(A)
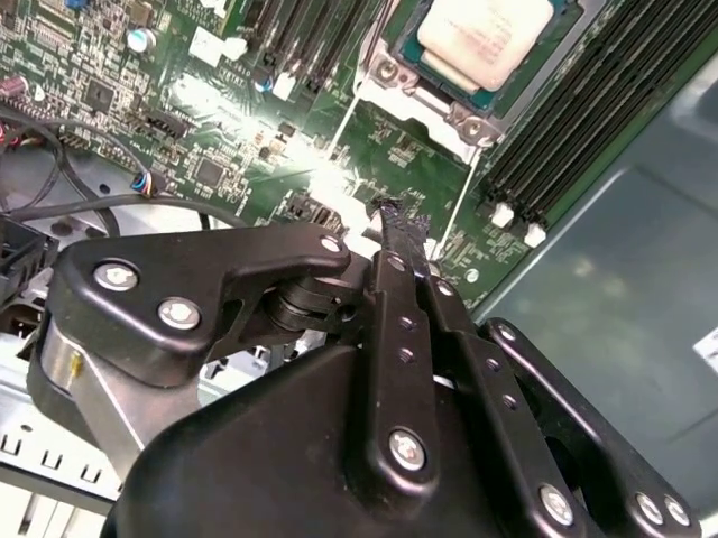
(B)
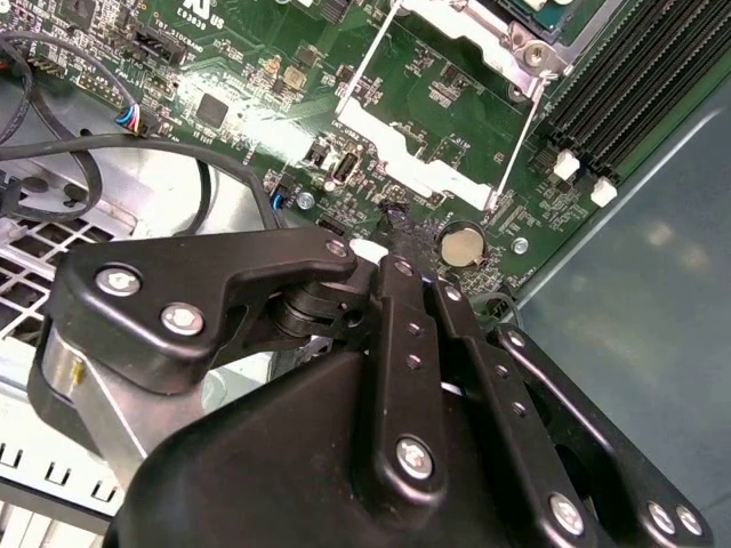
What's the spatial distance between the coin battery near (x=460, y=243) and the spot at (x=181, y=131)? 131 mm.
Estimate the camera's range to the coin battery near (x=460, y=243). 206 mm.
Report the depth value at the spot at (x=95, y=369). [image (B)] 69 mm.
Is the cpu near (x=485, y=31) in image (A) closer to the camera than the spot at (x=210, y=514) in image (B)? No.
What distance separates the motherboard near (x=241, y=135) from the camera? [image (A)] 211 mm.
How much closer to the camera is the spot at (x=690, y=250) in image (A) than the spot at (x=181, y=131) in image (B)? 37 mm.
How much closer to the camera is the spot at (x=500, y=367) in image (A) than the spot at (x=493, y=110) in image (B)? 85 mm.
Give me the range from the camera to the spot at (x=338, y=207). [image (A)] 176 mm.
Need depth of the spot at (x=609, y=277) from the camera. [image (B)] 177 mm.
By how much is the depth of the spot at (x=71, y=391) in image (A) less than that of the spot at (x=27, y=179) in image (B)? 143 mm.
